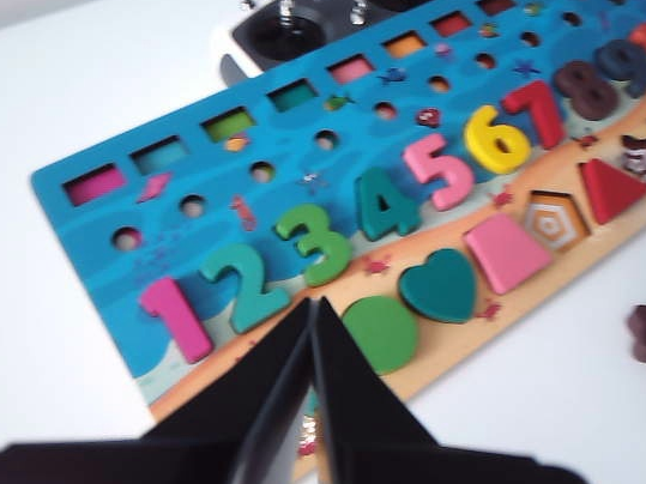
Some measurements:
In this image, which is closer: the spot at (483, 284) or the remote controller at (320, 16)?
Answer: The spot at (483, 284).
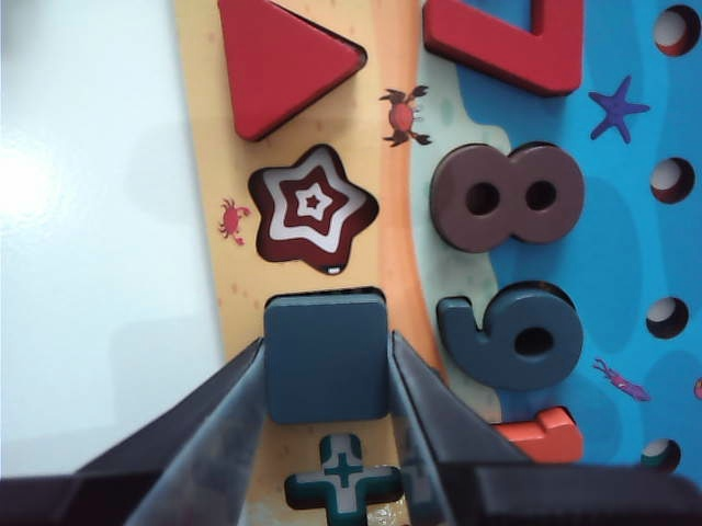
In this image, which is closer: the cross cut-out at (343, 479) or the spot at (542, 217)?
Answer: The spot at (542, 217).
